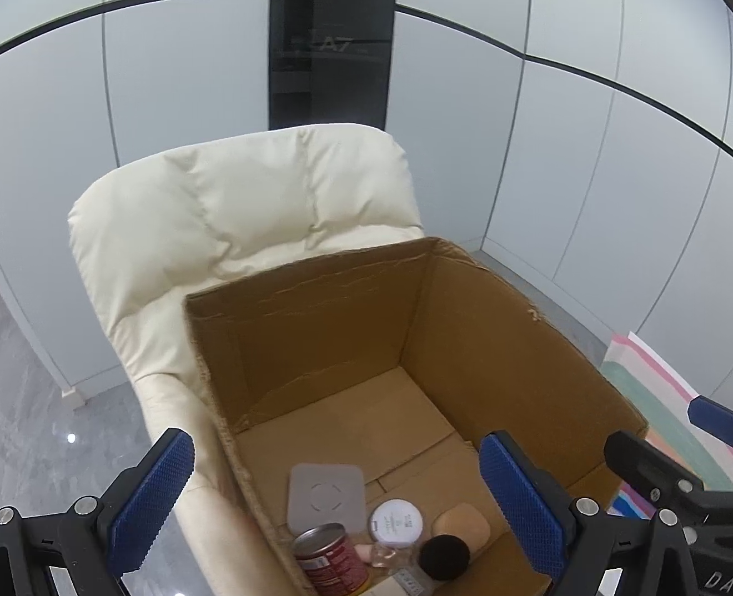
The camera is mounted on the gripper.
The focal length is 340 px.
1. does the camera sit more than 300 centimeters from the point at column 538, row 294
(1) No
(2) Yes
(1)
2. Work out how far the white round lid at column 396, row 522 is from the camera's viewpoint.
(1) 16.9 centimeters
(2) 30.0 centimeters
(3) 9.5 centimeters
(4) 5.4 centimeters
(2)
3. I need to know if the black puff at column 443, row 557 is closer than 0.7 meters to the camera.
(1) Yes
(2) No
(1)
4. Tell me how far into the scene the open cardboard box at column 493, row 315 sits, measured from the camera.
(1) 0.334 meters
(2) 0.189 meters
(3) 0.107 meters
(1)
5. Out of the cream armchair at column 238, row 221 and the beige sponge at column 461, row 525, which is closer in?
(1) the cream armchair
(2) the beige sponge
(2)
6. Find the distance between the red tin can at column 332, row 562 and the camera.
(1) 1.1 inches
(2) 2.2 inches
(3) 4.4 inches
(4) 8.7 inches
(4)
